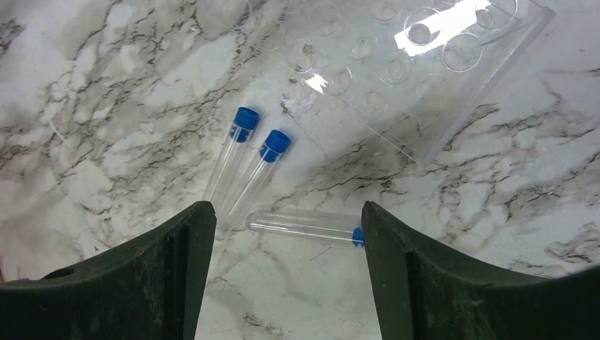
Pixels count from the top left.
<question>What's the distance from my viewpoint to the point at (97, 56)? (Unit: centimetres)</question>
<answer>I'd say 22.2 centimetres.</answer>
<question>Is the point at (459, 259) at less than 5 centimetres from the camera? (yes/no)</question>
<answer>No</answer>
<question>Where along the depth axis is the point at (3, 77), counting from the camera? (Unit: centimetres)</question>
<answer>That's 24.9 centimetres.</answer>
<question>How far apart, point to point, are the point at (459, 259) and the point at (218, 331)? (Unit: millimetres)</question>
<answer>Around 217 millimetres.</answer>
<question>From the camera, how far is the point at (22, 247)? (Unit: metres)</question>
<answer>0.288 metres, roughly.</answer>
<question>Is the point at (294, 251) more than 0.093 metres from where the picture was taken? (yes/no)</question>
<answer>Yes</answer>
